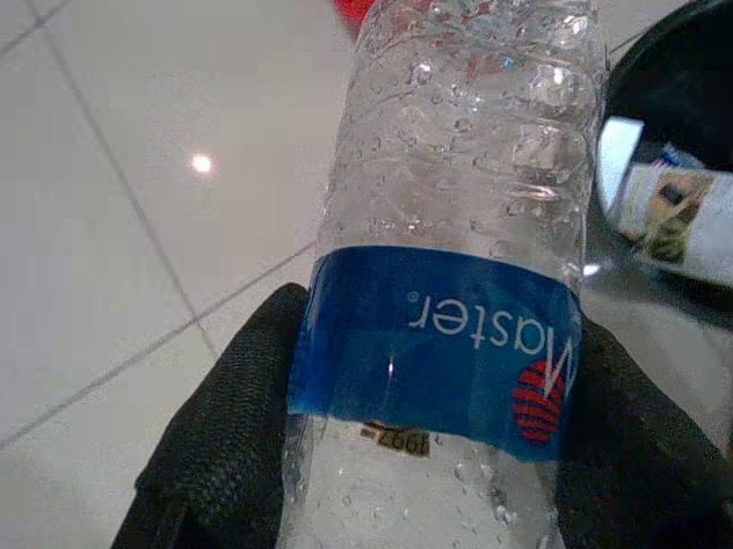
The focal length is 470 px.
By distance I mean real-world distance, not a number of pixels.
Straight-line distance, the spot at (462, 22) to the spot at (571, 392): 8 cm.
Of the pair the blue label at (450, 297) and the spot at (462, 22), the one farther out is the spot at (462, 22).
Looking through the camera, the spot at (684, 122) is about 52 cm away.
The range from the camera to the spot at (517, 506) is 7 cm.
